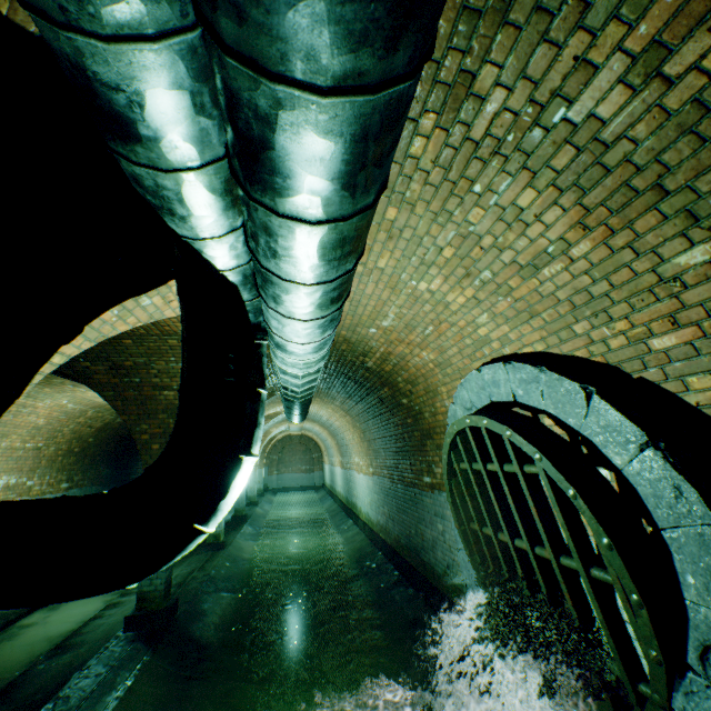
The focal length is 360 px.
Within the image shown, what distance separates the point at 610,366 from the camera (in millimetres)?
2514

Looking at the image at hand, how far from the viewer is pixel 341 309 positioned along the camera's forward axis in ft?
8.25

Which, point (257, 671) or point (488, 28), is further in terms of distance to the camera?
point (257, 671)

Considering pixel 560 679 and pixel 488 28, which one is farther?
pixel 560 679

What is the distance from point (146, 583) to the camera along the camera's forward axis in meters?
5.93

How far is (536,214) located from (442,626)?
5878 mm

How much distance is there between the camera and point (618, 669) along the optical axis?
2.44 metres

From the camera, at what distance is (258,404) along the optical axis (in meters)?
2.63

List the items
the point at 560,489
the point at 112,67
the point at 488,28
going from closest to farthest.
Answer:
the point at 112,67 → the point at 488,28 → the point at 560,489

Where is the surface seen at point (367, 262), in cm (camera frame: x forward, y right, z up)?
(346, 11, 90)

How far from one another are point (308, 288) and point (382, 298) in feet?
7.60

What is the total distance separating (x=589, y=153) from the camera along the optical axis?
1812 mm

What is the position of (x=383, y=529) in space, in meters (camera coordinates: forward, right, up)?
(9.84, 0.78, -4.81)

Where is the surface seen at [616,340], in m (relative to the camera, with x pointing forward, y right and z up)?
(2.40, 1.76, 0.10)

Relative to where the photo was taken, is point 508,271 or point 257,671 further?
point 257,671

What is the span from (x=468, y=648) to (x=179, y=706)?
366 centimetres

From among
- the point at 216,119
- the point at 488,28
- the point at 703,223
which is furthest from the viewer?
the point at 703,223

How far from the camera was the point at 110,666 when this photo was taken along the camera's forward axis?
4715mm

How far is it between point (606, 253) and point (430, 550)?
6.01m

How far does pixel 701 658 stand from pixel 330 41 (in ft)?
10.5

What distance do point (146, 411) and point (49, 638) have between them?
15.6 ft

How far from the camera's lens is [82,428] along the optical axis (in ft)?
36.3

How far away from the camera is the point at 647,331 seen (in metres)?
2.19
